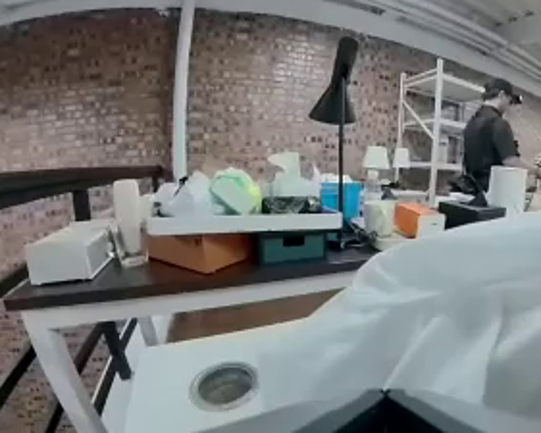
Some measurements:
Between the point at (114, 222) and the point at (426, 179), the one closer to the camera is the point at (114, 222).
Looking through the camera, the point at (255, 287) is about 0.6 metres away.
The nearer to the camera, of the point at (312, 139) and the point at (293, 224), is the point at (293, 224).
